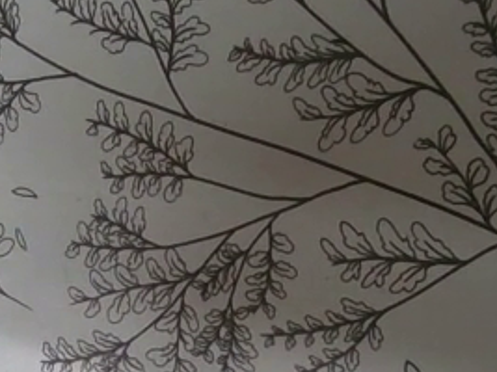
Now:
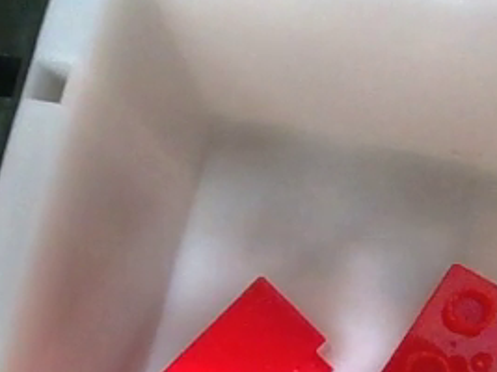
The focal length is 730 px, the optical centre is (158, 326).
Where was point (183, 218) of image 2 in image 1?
out of view
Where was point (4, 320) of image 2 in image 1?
out of view
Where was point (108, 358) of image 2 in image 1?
out of view
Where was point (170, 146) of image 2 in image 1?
out of view
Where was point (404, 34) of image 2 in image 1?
out of view
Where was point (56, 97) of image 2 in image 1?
out of view
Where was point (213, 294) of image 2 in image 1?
out of view
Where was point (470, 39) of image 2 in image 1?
out of view
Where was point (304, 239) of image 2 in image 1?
out of view
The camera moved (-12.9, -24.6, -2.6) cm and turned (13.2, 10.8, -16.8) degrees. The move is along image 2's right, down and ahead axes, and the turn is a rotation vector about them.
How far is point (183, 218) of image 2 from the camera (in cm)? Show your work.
Match in image 1: out of view, so can't triangulate
Estimated depth ≈ 18.5 cm
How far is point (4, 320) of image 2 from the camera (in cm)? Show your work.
Match in image 1: out of view, so can't triangulate
Estimated depth ≈ 11.8 cm
